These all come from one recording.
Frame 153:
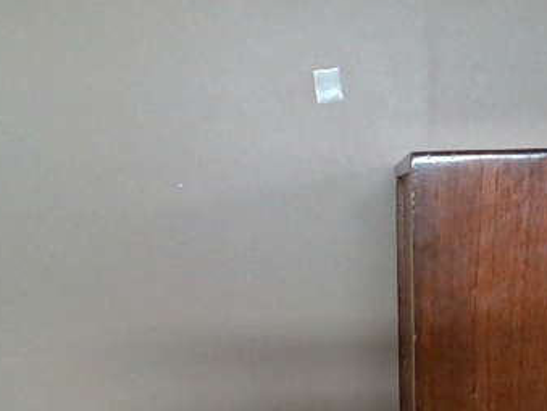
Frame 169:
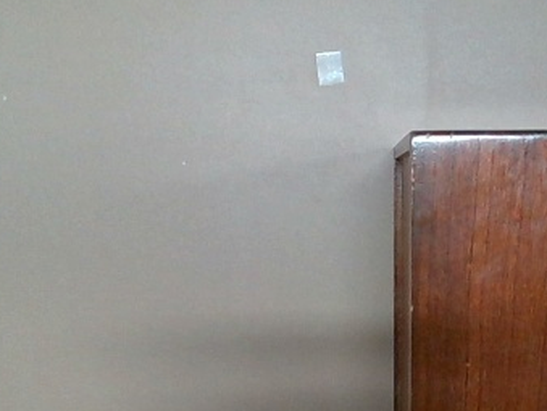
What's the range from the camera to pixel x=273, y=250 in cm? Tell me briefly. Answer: I'd say 61.4 cm.
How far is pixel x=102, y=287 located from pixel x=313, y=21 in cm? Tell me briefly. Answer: Somewhere around 33.0 cm.
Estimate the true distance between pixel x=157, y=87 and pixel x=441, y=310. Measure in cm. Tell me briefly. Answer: 36.4 cm or so.
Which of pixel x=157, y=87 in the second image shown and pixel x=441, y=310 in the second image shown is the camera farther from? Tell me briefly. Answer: Pixel x=157, y=87 in the second image shown.
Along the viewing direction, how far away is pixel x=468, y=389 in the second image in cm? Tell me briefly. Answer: Depth: 38.9 cm.
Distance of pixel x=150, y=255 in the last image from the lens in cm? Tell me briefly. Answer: Roughly 62.9 cm.
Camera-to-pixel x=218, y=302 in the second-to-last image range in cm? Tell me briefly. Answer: Around 60.3 cm.
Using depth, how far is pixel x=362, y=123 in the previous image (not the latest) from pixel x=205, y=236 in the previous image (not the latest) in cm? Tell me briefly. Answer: I get 18.1 cm.
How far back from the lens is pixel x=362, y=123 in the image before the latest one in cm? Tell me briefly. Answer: Pixel x=362, y=123 in the image before the latest one sits about 58.1 cm away.
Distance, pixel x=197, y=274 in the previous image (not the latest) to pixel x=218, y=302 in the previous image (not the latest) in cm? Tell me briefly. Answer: Close to 3.3 cm.
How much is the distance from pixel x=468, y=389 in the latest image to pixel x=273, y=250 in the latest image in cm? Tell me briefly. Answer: Roughly 26.9 cm in a straight line.
